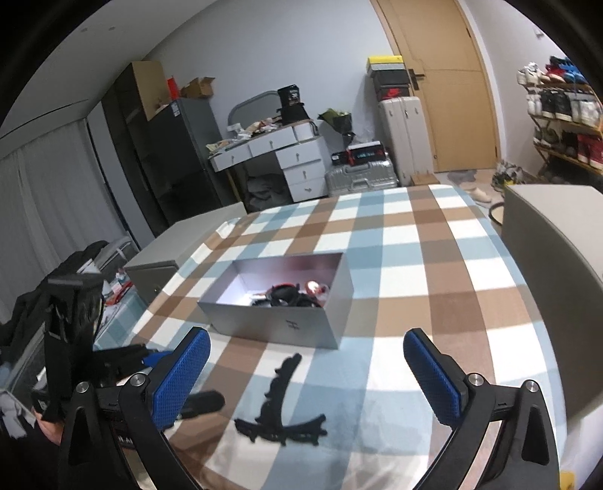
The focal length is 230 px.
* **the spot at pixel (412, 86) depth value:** 144.7 centimetres
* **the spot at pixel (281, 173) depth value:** 213.5 centimetres
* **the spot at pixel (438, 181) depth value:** 125.9 centimetres
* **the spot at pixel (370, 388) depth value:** 18.6 centimetres
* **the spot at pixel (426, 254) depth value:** 31.8 centimetres
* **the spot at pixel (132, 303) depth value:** 74.5 centimetres
